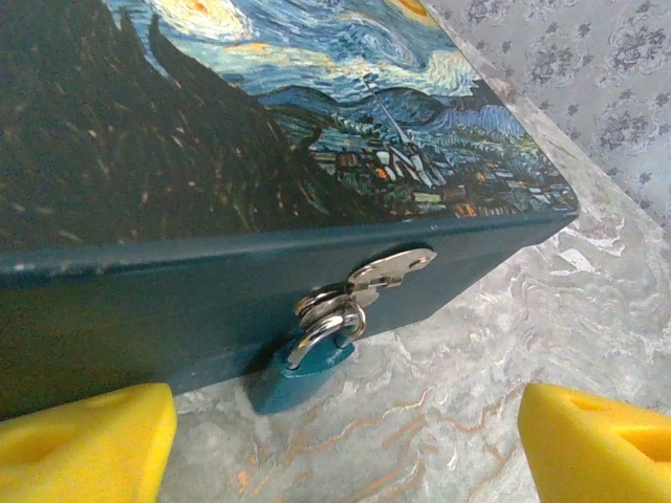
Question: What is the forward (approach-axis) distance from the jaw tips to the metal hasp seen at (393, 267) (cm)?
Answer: about 0.9 cm

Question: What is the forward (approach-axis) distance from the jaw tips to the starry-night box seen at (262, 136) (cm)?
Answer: about 0.6 cm

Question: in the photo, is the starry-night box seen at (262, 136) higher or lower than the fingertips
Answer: higher

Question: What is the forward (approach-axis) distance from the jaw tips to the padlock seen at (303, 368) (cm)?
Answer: about 1.2 cm

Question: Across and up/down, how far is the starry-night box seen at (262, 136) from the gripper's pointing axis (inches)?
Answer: left: 0.6 in, then up: 2.3 in

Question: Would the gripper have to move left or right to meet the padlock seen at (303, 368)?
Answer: left

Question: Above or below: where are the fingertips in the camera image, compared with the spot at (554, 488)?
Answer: above

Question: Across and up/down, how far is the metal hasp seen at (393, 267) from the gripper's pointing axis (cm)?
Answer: right: 1.0 cm, then up: 3.1 cm

